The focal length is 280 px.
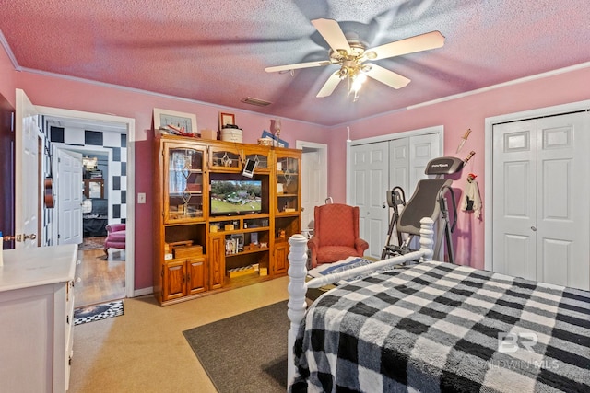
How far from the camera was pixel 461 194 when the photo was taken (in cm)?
338

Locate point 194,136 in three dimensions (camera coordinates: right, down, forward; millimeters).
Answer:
(-1170, -694, 3258)

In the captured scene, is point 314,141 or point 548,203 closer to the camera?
point 548,203

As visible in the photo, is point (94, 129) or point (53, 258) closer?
point (53, 258)

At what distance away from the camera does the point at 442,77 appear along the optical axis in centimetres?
282

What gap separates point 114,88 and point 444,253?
4214mm

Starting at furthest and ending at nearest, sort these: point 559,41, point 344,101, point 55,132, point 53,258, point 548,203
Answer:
point 55,132 > point 344,101 > point 548,203 > point 559,41 > point 53,258

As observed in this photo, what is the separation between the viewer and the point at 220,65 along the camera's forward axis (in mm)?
2543

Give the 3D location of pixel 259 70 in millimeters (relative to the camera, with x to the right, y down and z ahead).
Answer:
(-333, -1185, 2639)

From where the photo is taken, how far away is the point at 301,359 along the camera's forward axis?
4.15ft

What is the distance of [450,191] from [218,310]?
2964 millimetres

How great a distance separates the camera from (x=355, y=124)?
15.0 feet

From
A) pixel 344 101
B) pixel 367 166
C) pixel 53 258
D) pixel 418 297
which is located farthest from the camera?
pixel 367 166

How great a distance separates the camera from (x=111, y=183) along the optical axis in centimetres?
637

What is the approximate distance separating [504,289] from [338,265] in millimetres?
1309

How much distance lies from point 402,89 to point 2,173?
144 inches

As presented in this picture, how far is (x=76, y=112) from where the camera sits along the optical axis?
2863 millimetres

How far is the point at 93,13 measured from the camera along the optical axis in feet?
5.84

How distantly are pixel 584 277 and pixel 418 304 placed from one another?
248 centimetres

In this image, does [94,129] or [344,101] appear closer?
[344,101]

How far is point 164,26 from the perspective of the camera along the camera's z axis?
6.30ft

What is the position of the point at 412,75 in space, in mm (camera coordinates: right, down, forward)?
(1155, -1187, 2764)

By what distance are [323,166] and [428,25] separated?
3.23 meters
